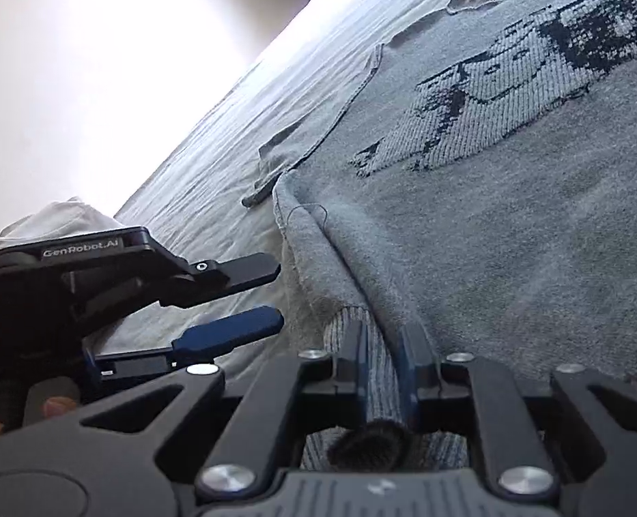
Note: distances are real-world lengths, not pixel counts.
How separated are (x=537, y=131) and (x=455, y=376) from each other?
181mm

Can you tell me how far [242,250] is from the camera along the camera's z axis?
1.401ft

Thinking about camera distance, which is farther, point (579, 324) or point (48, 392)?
point (48, 392)

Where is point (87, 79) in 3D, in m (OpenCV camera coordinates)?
(-0.911, -0.661, 1.729)

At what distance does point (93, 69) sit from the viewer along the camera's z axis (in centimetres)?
174.8

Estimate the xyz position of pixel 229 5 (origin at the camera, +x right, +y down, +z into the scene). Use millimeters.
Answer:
(-459, -1207, 2216)

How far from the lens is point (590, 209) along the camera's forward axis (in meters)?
0.169

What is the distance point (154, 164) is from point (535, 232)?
188.6 centimetres

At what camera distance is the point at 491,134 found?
261mm

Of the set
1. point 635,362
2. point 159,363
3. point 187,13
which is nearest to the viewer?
point 635,362

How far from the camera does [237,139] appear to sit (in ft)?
2.655

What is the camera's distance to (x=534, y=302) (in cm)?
15.9

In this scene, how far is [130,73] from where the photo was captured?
1.851m

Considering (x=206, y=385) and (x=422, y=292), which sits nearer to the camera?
(x=206, y=385)

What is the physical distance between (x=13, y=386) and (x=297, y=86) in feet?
2.208

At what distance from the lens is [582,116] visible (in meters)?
0.209

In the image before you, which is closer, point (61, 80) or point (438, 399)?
point (438, 399)

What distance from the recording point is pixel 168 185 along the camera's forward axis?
3.349 ft

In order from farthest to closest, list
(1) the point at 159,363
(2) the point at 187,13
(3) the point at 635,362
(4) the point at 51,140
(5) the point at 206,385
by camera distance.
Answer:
(2) the point at 187,13 → (4) the point at 51,140 → (1) the point at 159,363 → (3) the point at 635,362 → (5) the point at 206,385

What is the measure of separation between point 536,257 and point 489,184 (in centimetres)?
6.6

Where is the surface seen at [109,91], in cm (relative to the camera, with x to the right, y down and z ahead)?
(-83.1, -62.5, 178.5)

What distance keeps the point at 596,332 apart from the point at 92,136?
1905mm

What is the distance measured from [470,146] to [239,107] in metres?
0.937
